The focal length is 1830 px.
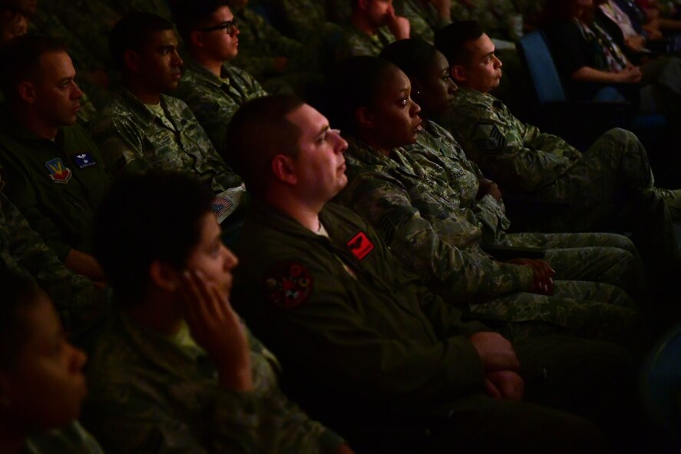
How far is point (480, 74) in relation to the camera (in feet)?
21.1

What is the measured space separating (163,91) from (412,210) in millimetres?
2011

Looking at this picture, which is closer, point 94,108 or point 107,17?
point 94,108

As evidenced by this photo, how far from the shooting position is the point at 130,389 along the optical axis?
2.60 meters

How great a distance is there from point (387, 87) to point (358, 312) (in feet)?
4.12

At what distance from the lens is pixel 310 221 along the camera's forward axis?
3.63 metres

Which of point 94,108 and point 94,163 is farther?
point 94,108

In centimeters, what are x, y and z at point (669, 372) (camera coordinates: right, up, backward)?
(56, -25, -309)

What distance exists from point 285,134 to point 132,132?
2257 millimetres

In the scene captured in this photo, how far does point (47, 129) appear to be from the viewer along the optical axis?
5.18m

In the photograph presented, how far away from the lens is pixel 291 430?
291 cm

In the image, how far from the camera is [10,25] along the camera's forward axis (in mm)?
6723

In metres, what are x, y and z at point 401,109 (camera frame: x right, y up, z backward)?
(0.16, 0.30, -4.67)

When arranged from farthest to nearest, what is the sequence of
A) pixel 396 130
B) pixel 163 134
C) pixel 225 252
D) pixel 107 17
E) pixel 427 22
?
pixel 427 22, pixel 107 17, pixel 163 134, pixel 396 130, pixel 225 252

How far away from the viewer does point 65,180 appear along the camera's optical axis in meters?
5.12

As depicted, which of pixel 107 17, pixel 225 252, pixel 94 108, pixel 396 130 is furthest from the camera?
pixel 107 17

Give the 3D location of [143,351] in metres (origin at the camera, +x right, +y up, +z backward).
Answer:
(-0.29, -0.18, -2.68)

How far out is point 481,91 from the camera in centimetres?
646

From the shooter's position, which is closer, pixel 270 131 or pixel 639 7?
pixel 270 131

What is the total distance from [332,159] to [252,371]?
87cm

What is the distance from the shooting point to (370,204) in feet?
14.2

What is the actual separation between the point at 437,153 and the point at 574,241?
1.84 ft

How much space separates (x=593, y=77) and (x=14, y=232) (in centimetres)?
496
